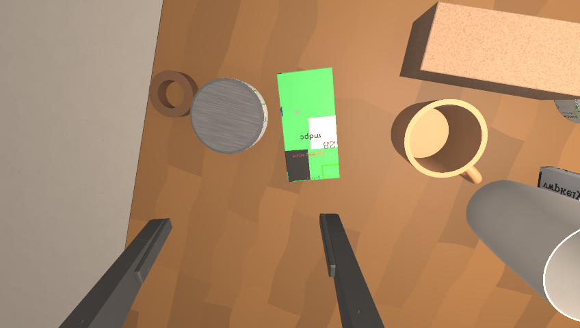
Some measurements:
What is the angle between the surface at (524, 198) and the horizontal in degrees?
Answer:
88
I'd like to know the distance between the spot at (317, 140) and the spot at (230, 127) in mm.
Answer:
99
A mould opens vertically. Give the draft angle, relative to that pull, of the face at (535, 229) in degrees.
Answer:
1
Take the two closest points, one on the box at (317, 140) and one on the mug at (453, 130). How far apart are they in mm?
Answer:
63
